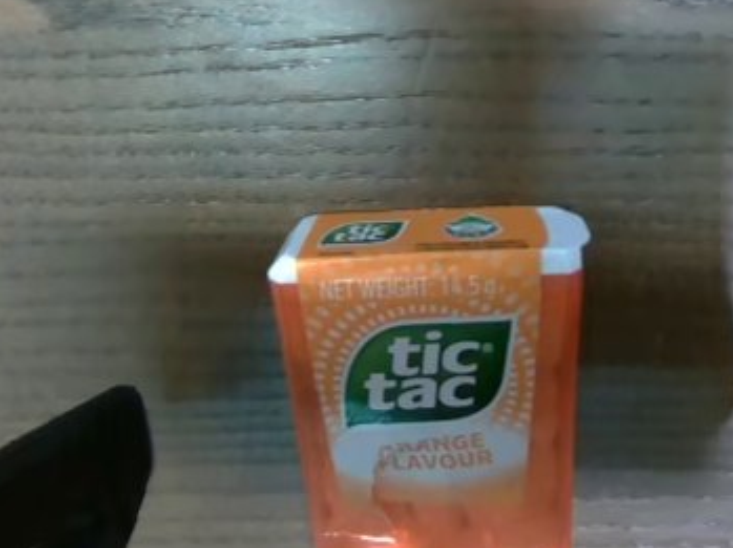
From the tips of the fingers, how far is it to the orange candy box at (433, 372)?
1.7 cm
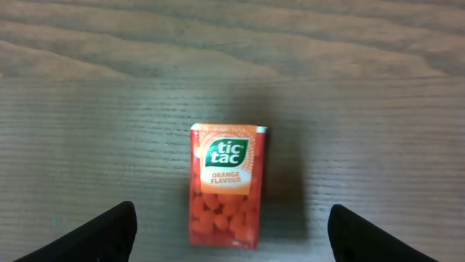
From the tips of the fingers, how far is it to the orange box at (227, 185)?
2.2 cm
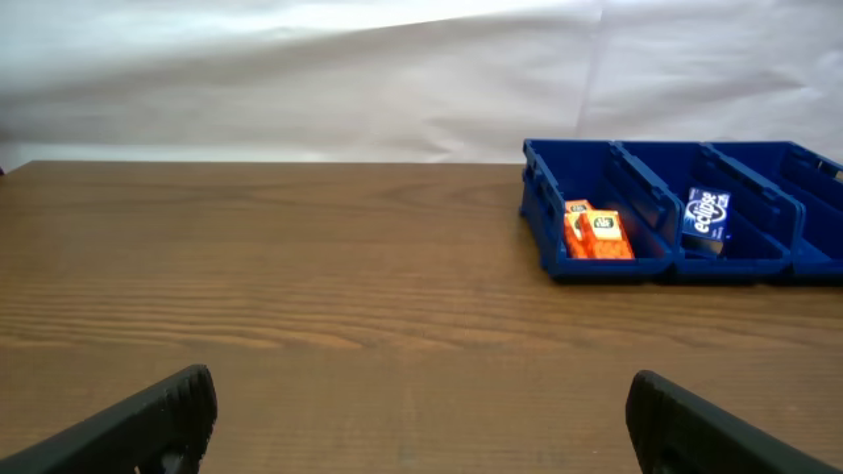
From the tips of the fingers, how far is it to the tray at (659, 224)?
34.4 cm
